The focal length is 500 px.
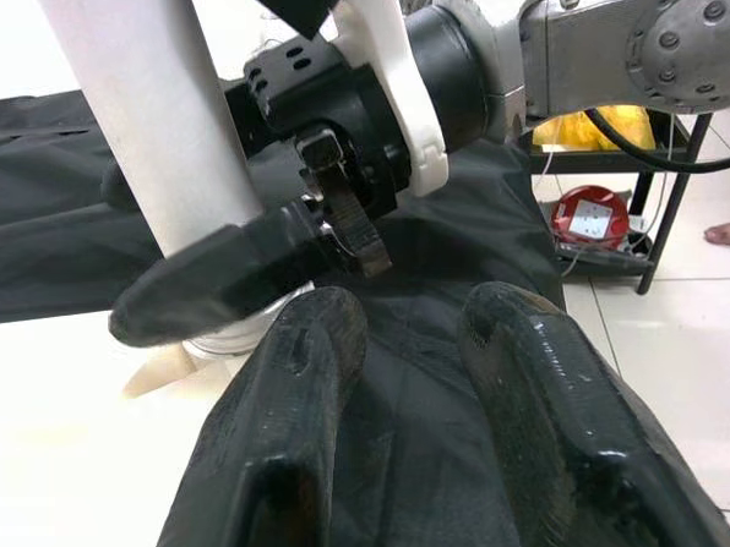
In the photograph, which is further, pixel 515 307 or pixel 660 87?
pixel 660 87

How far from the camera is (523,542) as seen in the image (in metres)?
0.072

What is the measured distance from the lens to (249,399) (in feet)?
0.208

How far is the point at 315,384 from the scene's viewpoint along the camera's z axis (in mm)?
65

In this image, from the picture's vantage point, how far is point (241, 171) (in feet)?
0.540

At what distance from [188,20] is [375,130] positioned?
63 mm

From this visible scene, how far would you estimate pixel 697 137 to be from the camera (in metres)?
0.821

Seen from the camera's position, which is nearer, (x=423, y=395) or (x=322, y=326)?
(x=322, y=326)

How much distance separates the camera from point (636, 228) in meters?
1.024

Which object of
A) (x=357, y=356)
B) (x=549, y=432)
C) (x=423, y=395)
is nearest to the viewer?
(x=549, y=432)

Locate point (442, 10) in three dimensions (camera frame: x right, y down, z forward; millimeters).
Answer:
(25, -85, 161)

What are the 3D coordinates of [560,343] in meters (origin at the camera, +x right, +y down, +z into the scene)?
(0.026, 0.009, 0.067)

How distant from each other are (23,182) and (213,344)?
267mm

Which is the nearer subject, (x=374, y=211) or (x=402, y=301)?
(x=374, y=211)

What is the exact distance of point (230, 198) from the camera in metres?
0.162

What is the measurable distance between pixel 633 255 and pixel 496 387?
1083mm

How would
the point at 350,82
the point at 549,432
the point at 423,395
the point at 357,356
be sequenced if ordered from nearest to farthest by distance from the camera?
the point at 549,432
the point at 357,356
the point at 350,82
the point at 423,395

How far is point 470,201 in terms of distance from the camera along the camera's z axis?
0.278 m

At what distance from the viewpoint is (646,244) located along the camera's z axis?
101.3 cm

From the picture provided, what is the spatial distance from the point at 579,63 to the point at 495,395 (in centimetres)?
12.8

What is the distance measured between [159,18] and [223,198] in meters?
0.053

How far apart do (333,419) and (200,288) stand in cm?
8.4

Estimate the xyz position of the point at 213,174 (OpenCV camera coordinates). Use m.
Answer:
(-0.048, -0.031, 0.157)
